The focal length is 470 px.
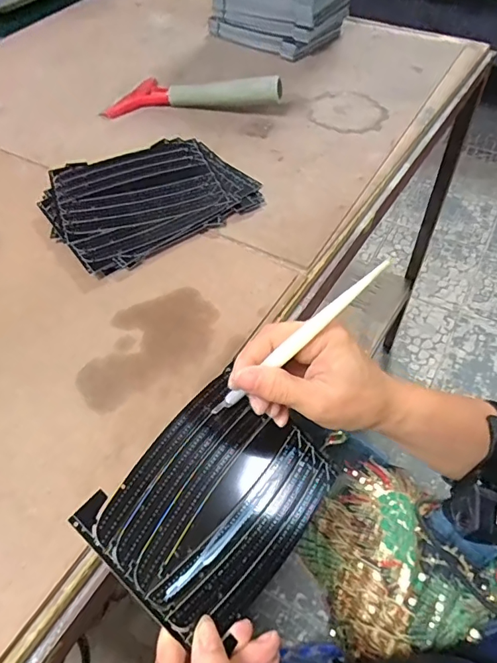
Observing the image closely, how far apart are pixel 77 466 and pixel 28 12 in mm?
926

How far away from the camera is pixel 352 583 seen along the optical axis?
471mm

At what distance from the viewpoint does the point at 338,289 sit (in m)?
1.039

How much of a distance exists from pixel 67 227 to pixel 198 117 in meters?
0.239

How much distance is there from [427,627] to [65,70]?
31.06 inches

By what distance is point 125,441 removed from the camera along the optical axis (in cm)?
31.0

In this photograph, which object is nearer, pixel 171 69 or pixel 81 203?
pixel 81 203

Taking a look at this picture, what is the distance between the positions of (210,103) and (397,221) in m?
1.119

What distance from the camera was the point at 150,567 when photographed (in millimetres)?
264

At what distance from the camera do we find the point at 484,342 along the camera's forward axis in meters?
1.251

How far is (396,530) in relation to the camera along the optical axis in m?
0.475

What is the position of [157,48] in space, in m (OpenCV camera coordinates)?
(-0.136, -0.423, 0.700)

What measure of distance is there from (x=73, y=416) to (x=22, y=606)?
0.114 metres

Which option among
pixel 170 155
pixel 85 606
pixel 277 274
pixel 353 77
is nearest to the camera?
pixel 85 606

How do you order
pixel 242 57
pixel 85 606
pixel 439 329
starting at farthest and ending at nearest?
pixel 439 329
pixel 242 57
pixel 85 606

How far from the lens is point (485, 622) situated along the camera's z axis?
41.1 cm

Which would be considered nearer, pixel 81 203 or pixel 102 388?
pixel 102 388

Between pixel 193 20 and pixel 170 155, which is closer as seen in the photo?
pixel 170 155

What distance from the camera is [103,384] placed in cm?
33.8

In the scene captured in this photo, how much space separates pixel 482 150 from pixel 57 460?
185.7 cm

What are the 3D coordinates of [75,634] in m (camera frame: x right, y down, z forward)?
(-0.098, 0.172, 0.266)

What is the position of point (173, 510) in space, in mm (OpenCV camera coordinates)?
(-45, 109, 285)

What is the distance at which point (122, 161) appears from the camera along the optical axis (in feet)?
1.649
